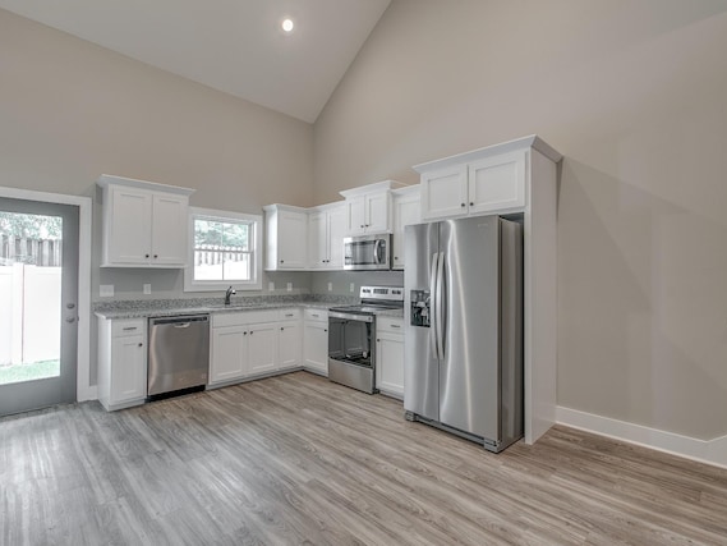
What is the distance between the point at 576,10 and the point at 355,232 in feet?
10.4

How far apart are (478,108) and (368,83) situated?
2059 millimetres

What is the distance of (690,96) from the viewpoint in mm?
2813

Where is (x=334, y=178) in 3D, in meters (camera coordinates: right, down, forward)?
(-0.48, -1.53, 6.00)

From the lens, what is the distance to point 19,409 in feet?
12.1

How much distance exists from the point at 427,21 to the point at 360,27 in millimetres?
1138

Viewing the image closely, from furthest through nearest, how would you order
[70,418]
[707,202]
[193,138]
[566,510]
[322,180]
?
1. [322,180]
2. [193,138]
3. [70,418]
4. [707,202]
5. [566,510]

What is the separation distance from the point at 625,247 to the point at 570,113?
133cm

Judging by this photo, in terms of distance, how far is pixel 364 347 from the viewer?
440 cm

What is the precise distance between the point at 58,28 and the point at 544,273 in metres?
5.54

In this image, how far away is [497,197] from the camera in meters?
3.19

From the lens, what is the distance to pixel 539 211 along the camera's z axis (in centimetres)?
317

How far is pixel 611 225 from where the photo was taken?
10.4 feet

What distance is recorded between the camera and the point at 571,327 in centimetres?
339

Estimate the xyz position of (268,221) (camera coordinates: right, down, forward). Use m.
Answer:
(-1.44, -0.78, 5.64)

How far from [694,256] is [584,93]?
1658 mm

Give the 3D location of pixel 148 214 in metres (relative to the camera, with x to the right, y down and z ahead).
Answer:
(-2.44, -0.67, 4.22)

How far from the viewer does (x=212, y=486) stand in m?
2.42

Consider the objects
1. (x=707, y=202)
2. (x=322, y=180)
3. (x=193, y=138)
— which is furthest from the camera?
(x=322, y=180)

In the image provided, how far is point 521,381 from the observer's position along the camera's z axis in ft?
10.2

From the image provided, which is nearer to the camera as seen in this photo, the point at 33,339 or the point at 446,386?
the point at 446,386

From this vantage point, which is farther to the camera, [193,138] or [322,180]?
[322,180]

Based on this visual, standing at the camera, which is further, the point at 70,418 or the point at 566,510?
the point at 70,418
